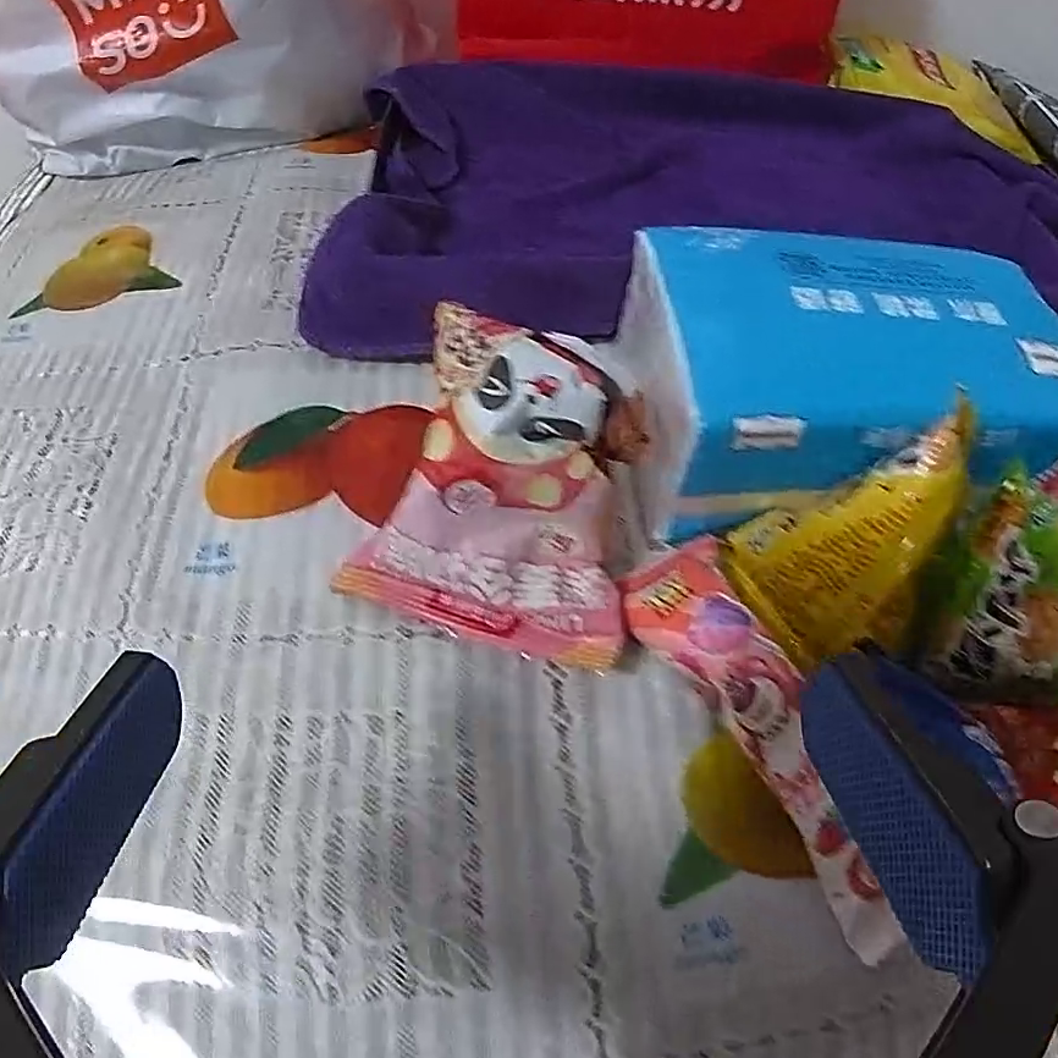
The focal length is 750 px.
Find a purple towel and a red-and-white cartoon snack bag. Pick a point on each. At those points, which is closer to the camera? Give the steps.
Purple towel: at (516, 183), depth ≈ 34.8 cm
Red-and-white cartoon snack bag: at (495, 536), depth ≈ 18.2 cm
Depths: 18.2 < 34.8
Answer: red-and-white cartoon snack bag
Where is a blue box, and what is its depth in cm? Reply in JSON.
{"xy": [787, 361], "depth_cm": 18.5}
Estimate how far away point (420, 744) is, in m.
0.176
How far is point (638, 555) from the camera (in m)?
0.213
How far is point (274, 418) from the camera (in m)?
0.250
